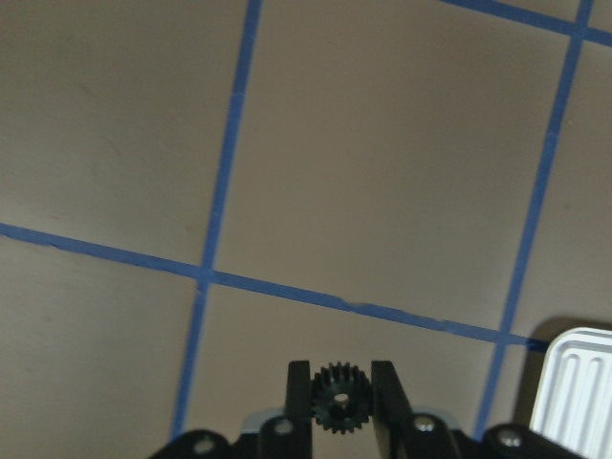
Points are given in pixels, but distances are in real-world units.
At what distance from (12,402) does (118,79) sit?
265 millimetres

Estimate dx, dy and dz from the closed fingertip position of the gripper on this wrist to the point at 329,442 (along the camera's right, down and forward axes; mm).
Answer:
(6, 115, 201)

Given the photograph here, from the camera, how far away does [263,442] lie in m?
0.108

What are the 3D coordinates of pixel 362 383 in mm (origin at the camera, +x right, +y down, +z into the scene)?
(18, 52, 150)

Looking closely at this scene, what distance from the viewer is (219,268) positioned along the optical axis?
1.116ft

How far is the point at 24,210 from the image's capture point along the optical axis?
331 mm

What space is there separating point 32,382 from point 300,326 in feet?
0.706

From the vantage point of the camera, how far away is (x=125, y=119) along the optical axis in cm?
32.4

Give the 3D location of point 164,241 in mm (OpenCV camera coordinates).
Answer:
(-108, 9, 336)

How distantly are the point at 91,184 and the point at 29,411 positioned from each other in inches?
7.46

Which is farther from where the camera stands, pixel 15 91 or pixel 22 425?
pixel 22 425

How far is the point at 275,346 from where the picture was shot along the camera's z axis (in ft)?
1.146

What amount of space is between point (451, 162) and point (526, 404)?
0.681 ft

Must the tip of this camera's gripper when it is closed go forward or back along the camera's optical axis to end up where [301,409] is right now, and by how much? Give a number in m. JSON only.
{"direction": "back", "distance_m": 0.036}

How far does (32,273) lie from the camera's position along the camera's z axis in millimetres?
337

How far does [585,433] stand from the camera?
0.365 m

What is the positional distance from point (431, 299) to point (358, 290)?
2.30 inches

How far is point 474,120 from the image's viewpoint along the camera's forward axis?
332mm

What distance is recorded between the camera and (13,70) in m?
0.318

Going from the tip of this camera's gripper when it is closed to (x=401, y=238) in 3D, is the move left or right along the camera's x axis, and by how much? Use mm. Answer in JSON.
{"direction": "right", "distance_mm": 60}

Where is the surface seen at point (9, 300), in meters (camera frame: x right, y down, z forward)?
(-0.229, 0.055, 0.339)

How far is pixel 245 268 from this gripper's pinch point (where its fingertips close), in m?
0.192

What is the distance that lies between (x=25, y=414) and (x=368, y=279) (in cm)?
29.2

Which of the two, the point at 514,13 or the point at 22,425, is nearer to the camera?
the point at 514,13

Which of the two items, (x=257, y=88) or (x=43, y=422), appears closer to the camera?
(x=257, y=88)
